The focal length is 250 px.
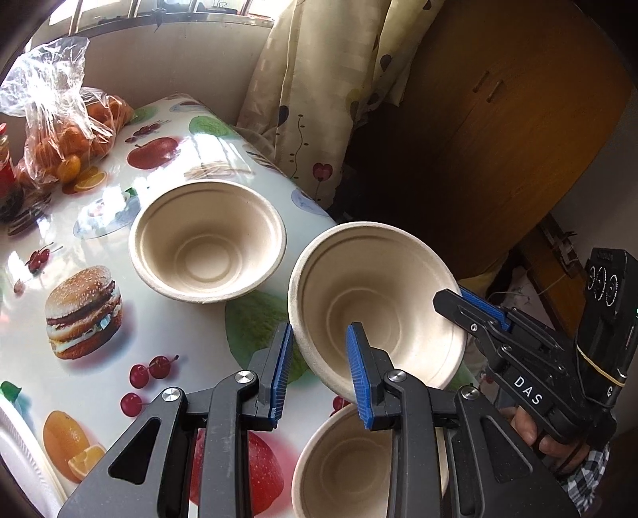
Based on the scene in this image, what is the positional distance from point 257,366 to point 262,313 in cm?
12.6

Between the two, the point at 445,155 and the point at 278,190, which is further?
the point at 445,155

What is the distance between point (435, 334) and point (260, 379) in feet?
0.451

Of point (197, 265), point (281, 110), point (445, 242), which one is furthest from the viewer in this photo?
point (445, 242)

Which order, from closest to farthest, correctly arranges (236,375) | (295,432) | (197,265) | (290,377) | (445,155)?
(236,375)
(295,432)
(290,377)
(197,265)
(445,155)

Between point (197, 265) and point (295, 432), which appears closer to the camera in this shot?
point (295, 432)

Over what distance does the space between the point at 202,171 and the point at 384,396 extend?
318 millimetres

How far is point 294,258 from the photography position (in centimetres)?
25.2

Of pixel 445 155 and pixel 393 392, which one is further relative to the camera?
pixel 445 155

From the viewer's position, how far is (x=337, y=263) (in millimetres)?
171

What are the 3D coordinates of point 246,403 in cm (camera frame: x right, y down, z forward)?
(-2.4, 4.5, 7.0)

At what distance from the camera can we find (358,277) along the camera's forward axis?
0.603ft

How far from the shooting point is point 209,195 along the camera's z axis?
0.213m

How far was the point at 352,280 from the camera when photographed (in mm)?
182

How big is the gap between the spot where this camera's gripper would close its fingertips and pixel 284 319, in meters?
0.090

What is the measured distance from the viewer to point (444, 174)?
0.716 m

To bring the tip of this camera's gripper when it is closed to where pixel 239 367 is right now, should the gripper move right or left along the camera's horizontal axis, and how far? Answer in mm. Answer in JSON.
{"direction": "left", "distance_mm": 62}

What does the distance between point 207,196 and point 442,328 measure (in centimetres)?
23.4

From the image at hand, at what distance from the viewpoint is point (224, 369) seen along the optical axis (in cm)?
17.1

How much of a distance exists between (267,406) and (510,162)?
0.859m

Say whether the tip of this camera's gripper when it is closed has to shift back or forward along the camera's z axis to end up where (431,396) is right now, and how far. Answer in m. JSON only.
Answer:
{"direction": "back", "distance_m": 0.061}

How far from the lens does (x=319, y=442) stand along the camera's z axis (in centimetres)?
12.4

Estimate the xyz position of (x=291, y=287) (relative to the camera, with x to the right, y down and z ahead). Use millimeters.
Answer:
(-15, 11, 137)

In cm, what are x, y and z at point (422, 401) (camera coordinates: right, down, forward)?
(3.3, 4.2, 6.3)

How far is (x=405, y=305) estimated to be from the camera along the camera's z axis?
7.29 inches

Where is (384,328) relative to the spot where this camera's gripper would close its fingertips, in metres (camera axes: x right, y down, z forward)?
(0.053, 0.014, 0.054)

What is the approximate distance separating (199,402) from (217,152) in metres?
0.335
